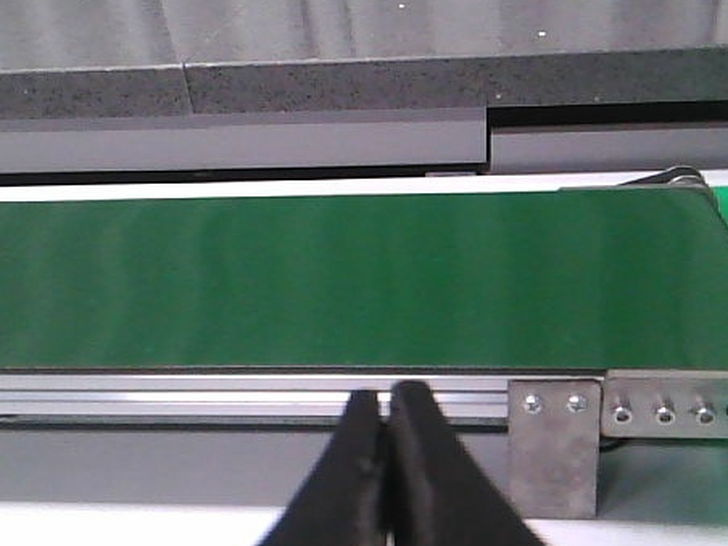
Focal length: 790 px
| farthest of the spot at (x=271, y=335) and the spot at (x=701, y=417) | The spot at (x=271, y=335) |
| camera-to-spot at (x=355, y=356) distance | 12.2 inches |
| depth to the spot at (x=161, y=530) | 13.1 inches |
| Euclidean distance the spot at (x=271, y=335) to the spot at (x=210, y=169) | 12.8 inches |
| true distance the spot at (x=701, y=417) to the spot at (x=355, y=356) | 5.0 inches |
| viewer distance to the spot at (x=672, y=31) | 21.8 inches |
